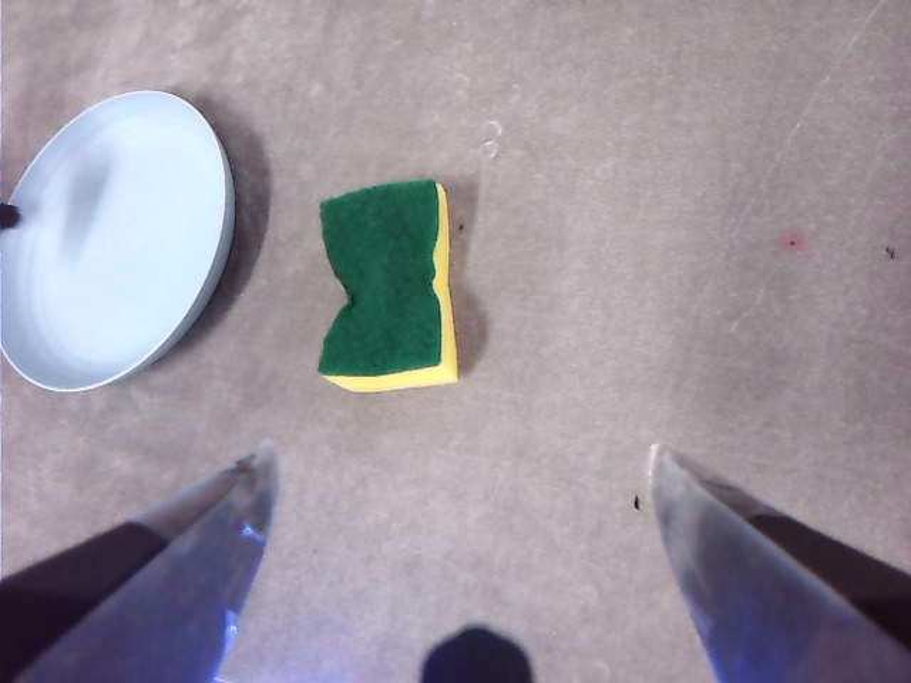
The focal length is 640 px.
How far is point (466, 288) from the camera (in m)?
0.34
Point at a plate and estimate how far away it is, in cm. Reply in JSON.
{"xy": [116, 252], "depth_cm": 42.8}
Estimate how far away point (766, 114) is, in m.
0.30
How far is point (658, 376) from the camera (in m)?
0.29
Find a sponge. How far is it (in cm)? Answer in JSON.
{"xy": [390, 340], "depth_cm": 30.5}
